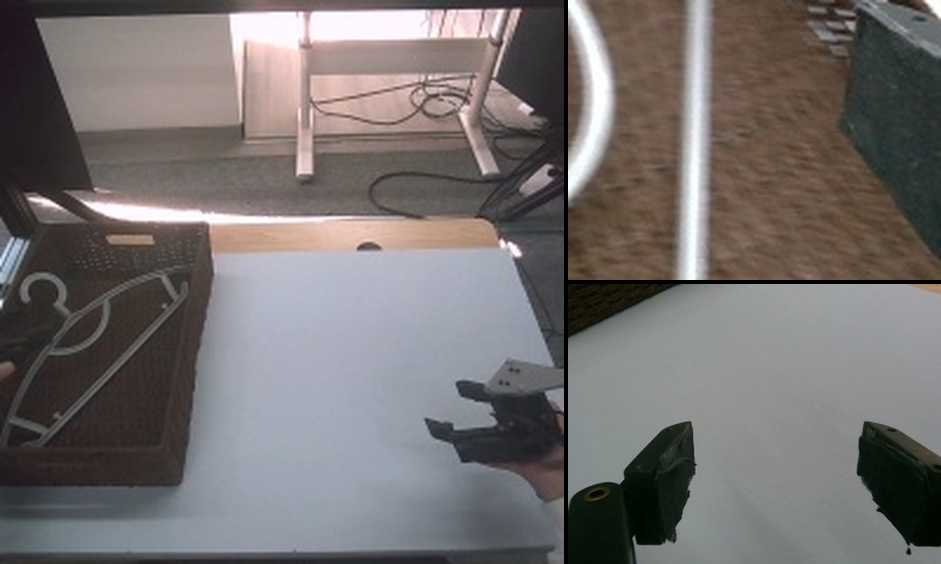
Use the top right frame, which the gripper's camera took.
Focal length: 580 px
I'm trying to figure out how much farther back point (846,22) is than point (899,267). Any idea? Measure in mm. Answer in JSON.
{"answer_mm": 45}

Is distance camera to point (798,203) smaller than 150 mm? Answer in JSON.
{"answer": false}

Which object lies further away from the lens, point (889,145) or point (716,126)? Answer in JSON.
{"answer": "point (716,126)"}

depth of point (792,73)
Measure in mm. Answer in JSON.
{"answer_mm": 326}

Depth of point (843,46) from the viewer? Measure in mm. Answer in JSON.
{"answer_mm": 334}

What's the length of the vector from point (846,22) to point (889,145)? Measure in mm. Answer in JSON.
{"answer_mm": 229}

